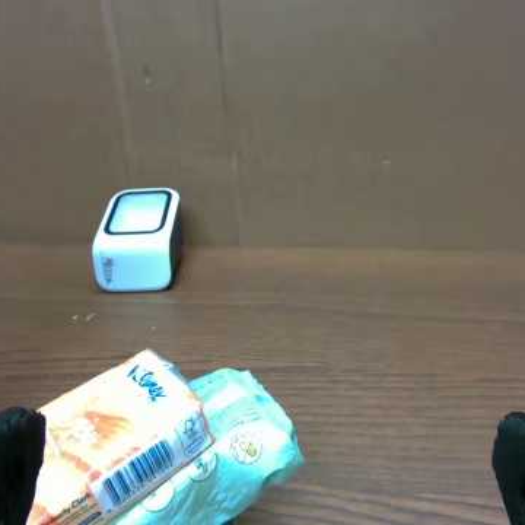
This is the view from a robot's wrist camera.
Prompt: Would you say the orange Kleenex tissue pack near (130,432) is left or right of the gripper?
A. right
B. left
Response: B

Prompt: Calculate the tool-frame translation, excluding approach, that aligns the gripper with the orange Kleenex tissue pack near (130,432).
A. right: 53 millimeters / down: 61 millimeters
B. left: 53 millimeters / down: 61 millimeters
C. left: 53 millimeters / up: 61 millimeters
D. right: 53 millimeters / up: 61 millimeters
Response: B

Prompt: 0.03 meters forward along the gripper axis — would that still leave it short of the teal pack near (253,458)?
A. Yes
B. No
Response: A

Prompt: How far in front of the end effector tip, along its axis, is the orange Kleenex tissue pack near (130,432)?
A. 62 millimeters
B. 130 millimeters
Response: A

